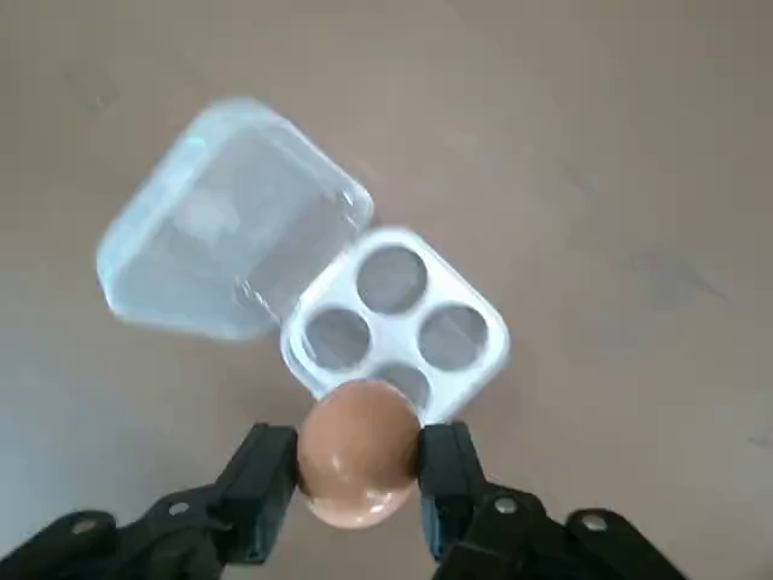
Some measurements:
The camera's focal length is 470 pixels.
1. Let's figure out how wide the egg at <356, 465> is.
34 millimetres
2. Estimate the distance between the camera and the egg at <356, 465>.
127 millimetres
